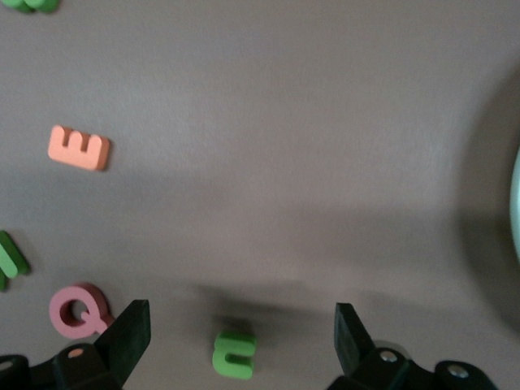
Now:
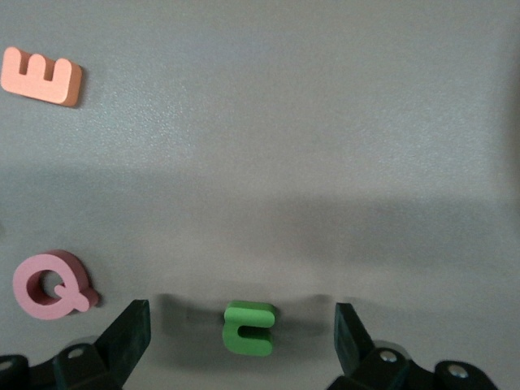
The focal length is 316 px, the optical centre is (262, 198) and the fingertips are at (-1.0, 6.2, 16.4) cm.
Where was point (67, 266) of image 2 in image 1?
[91, 297]
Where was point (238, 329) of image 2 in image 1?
[225, 356]
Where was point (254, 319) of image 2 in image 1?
[238, 348]
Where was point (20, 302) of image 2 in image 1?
[54, 325]
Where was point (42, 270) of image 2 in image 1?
[71, 299]
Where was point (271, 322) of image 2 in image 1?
[252, 351]
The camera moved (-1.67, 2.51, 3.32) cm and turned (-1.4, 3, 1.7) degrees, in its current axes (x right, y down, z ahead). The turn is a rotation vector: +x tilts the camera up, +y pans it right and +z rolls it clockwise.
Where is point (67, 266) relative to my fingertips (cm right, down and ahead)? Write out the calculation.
Match in image 1: (91, 297)
Lens distortion: small
Without the rotation = (91, 297) rotated by (1.4, -3, -1.7) degrees = (73, 297)
Shift in y = 297 - 266 = 31 px
Pixels from centre = 297 - 198 = 99 px
Depth = (focal length * move down - pixels from centre * move ahead) / shift = (316 * 2.51 - 99 * 3.32) / 31 = (793.16 - 328.68) / 31 = 464.48 / 31 = 15.0 cm
Right of the camera ≈ -9.4 cm
Down from the camera ≈ 3.3 cm
Offset = (right, down, depth) - fingertips = (-9.4, 3.3, 15.0) - (-1.0, 6.2, 16.4) = (-8.4, -2.9, -1.4) cm
Between the fingers? no
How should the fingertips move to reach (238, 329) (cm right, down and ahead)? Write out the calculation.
Match in image 1: (225, 356)
Lens distortion: small
Without the rotation = (225, 356) rotated by (1.4, -3, -1.7) degrees = (213, 349)
Shift in x = 213 - 238 = -25 px
Pixels from centre = 213 - 262 = -49 px
Depth = (focal length * move right - pixels from centre * move ahead) / shift = (316 * (-1.67) - (-49) * 3.32) / (-25) = (-527.72 - (-162.68)) / (-25) = -365.04 / (-25) = 14.6 cm
Right of the camera = (x - centre x) * depth / focal length = (238 - 262) * 14.6 / 316 = -1.1 cm
Down from the camera = (y - centre y) * depth / focal length = (329 - 198) * 14.6 / 316 = 6.1 cm
Offset = (right, down, depth) - fingertips = (-1.1, 6.1, 14.6) - (-1.0, 6.2, 16.4) = (-0.1, -0.1, -1.8) cm
Between the fingers? yes
